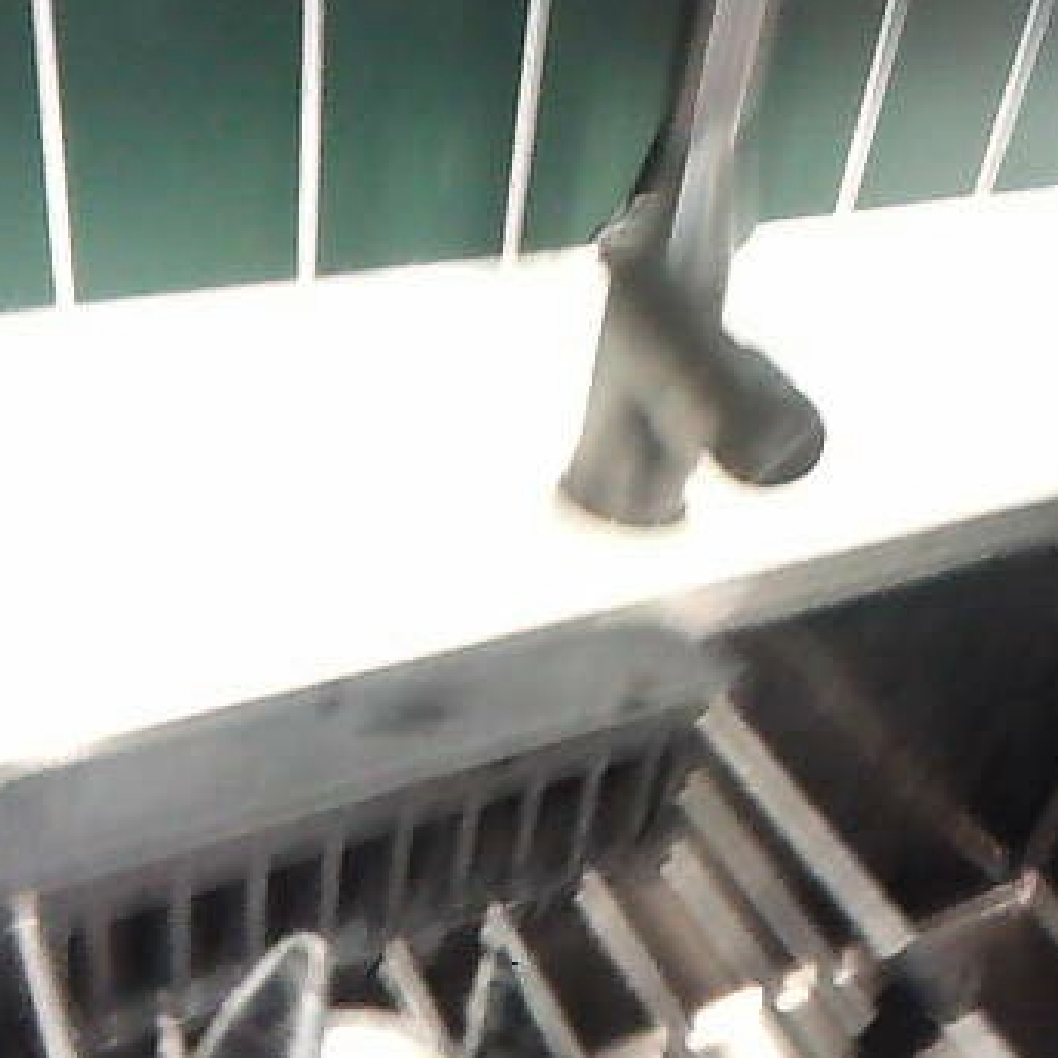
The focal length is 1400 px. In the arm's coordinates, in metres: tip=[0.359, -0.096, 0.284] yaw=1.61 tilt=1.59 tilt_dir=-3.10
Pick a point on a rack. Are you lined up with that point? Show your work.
Rack: pixel (448, 880)
Where the gripper would land if it went straight down: below the picture
Gap right in the picture ≈ -0.005 m
Gap up in the picture ≈ 0.224 m
Picture right, in the arm's axes = (cos(yaw), sin(yaw)) = (cos(1.61), sin(1.61)) = (-0.039, 0.999)
Picture up, in the arm's axes = (-sin(yaw), cos(yaw)) = (-0.999, -0.039)
Move = gap right × picture right + gap up × picture up = -0.005 × (-0.039, 0.999) + 0.224 × (-0.999, -0.039) = (-0.224, -0.014) m
Goal = tip + move = (0.359, -0.096) + (-0.224, -0.014) = (0.135, -0.110) m
Length of the move = √((-0.224)² + (-0.014)²) = 0.224 m
Lined up (within 0.02 m)? 0.224 ≥ 0.02, so no
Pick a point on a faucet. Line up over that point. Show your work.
Faucet: pixel (683, 374)
Where the gripper would land if it went straight down: below the picture
Gap right in the picture ≈ 0.054 m
Gap up in the picture ≈ 0.297 m
Picture right, in the arm's axes = (cos(yaw), sin(yaw)) = (cos(1.61), sin(1.61)) = (-0.039, 0.999)
Picture up, in the arm's axes = (-sin(yaw), cos(yaw)) = (-0.999, -0.039)
Move = gap right × picture right + gap up × picture up = 0.054 × (-0.039, 0.999) + 0.297 × (-0.999, -0.039) = (-0.299, 0.042) m
Goal = tip + move = (0.359, -0.096) + (-0.299, 0.042) = (0.060, -0.054) m
Length of the move = √((-0.299)² + 0.042²) = 0.302 m
Lined up already (within 0.02 m)? 0.302 ≥ 0.02, so no
